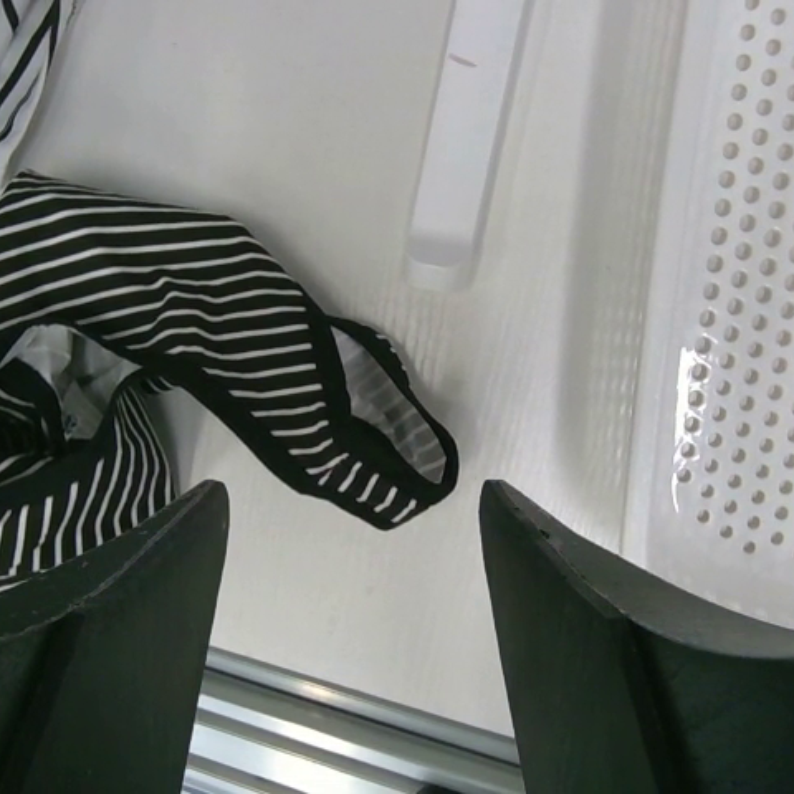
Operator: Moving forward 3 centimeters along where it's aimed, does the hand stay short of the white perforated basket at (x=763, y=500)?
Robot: yes
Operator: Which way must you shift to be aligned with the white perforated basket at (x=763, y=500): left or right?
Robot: Right, judging by the image.
